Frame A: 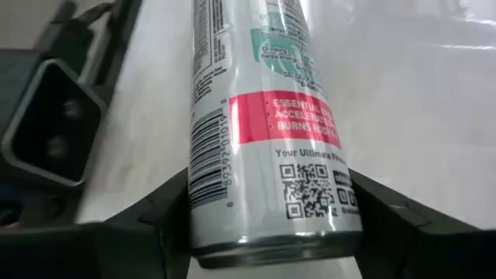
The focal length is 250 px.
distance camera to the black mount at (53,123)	9.8 centimetres
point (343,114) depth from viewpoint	16.0 centimetres
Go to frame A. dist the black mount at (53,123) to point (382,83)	18.7 centimetres
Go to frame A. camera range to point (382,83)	17.3 centimetres
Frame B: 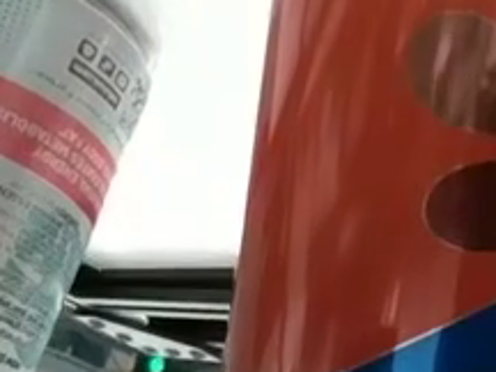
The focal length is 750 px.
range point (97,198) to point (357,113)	12.7 centimetres
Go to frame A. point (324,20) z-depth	19.4 centimetres
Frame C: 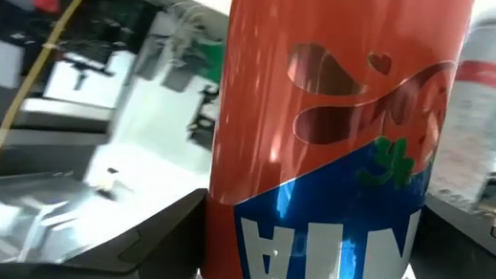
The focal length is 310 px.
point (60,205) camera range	355.8 centimetres
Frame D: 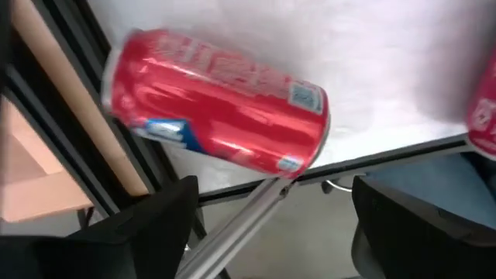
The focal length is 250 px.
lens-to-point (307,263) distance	163.6 centimetres
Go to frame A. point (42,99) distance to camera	9.3 centimetres
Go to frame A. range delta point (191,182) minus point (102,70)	-7.8 centimetres
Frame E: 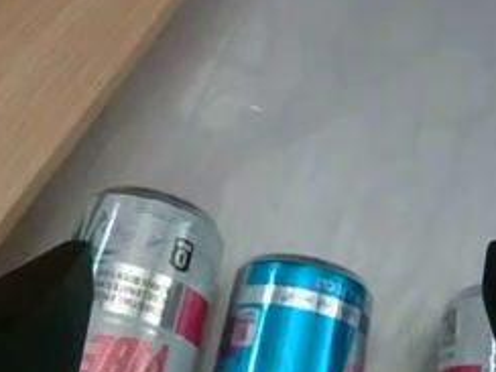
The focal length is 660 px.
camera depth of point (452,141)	32.2 centimetres
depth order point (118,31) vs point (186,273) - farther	Point (118,31)
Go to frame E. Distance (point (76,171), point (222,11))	11.9 centimetres
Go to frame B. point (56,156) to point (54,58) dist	2.3 centimetres
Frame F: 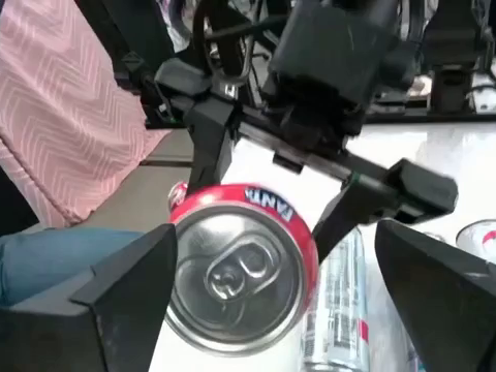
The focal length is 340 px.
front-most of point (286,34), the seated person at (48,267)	Point (286,34)
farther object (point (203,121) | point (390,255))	Point (203,121)
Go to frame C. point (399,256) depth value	7.5 centimetres
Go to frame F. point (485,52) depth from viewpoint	46.2 centimetres
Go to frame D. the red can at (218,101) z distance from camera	13.1 centimetres
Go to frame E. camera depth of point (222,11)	34.7 centimetres
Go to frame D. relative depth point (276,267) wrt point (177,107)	153.5 centimetres
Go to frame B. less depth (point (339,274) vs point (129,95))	Point (339,274)
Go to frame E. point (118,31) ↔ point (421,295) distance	17.1 centimetres
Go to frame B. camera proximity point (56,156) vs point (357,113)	Point (357,113)
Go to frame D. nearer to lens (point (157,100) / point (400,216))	Point (400,216)
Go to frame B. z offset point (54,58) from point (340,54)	10.8 centimetres
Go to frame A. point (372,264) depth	7.6 centimetres
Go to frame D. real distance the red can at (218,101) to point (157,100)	3.1 centimetres
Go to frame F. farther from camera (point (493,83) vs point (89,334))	Point (493,83)
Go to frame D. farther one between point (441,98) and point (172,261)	Point (441,98)
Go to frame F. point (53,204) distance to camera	204.1 centimetres
